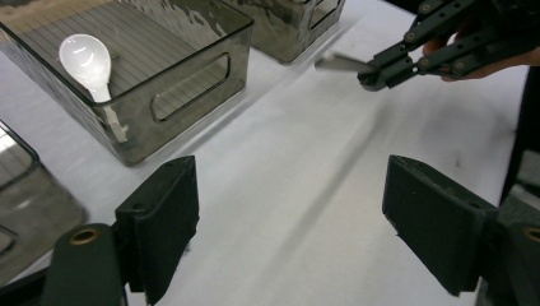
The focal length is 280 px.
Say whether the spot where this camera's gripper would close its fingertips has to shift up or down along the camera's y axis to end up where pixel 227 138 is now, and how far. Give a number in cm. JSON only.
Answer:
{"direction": "up", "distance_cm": 2.2}

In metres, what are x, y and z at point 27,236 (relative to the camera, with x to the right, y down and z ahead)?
(-0.145, 0.050, 0.164)

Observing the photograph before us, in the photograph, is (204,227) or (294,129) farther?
(294,129)

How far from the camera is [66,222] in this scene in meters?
0.185

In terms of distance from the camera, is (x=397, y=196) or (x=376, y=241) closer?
(x=397, y=196)

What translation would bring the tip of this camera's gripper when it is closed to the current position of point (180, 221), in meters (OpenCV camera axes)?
(-0.037, 0.013, -0.030)

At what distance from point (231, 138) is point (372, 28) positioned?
296 millimetres

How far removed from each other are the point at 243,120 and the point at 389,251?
175 mm

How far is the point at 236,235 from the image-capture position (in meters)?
0.213

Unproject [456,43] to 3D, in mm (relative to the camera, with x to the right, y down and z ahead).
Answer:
(134, -78, 196)

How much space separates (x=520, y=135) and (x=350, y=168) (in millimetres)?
229

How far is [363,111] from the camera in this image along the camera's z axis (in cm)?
30.9

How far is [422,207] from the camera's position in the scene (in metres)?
0.080

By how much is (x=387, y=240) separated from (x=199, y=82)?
237mm

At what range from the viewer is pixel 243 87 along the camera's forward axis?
0.300 metres

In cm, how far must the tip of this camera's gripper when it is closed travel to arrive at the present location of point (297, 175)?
13.9

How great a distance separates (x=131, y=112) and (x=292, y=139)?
14.4 cm

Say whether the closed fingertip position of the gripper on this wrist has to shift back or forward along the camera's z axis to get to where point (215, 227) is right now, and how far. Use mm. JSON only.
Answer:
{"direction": "forward", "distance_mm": 101}

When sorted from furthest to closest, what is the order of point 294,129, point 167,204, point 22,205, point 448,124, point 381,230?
point 448,124 → point 294,129 → point 381,230 → point 22,205 → point 167,204

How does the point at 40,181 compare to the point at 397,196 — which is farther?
the point at 40,181

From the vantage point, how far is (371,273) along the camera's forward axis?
21.1 centimetres

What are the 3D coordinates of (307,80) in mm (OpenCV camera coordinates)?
(44, -85, 324)

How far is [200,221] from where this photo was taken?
0.215m

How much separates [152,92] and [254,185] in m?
0.109

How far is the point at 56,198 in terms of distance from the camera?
166 millimetres

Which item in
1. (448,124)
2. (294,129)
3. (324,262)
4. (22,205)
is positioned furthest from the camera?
(448,124)

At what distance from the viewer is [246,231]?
21.6 cm
